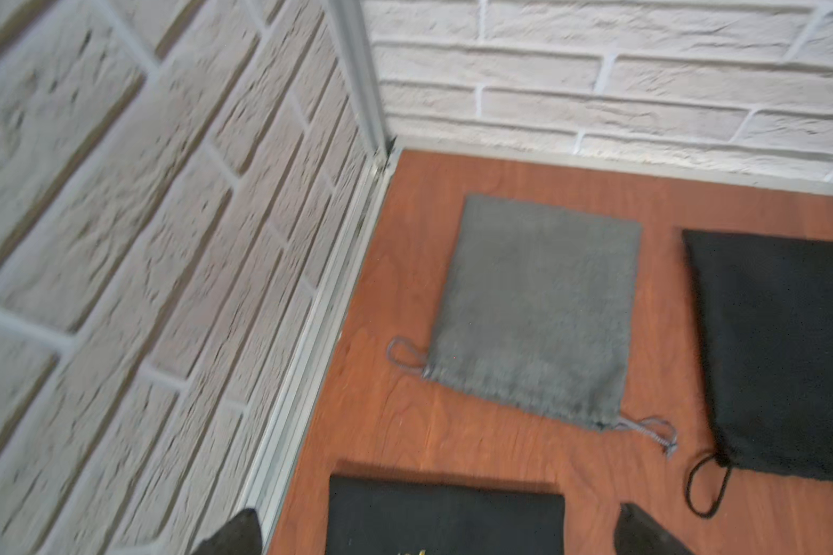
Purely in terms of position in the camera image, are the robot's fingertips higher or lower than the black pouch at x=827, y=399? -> The robot's fingertips are lower in the camera image.
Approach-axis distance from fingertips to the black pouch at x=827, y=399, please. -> Around 19.8 cm to go.
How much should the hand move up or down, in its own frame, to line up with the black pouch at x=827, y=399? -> It's 12.7 cm down.
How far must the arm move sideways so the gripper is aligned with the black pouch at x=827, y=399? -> About 35.7 cm to the right, I think.
